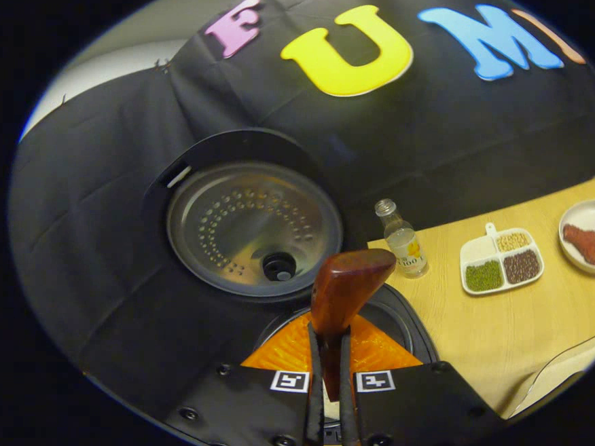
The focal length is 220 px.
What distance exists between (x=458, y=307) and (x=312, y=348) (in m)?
0.33

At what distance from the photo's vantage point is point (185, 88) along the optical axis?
73.4cm

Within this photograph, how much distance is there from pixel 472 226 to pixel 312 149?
0.51 m

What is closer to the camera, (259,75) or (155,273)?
(259,75)

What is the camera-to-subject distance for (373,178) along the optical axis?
22.60 inches

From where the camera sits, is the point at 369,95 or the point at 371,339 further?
the point at 369,95

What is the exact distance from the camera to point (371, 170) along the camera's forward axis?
0.56 m

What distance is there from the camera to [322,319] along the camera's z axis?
92 mm

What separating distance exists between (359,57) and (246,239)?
1.881 ft

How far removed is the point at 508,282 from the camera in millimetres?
218

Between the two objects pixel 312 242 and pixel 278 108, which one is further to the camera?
pixel 278 108

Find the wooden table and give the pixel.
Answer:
(526, 324)

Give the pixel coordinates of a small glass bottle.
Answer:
[403, 240]

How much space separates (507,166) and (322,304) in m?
0.61

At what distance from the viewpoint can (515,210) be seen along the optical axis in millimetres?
340

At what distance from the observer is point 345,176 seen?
2.011 feet

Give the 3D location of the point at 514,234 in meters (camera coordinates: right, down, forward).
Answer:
(0.441, 0.030, 0.278)

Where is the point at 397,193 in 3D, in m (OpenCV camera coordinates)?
(0.282, -0.097, 0.562)

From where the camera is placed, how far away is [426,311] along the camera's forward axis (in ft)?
1.00
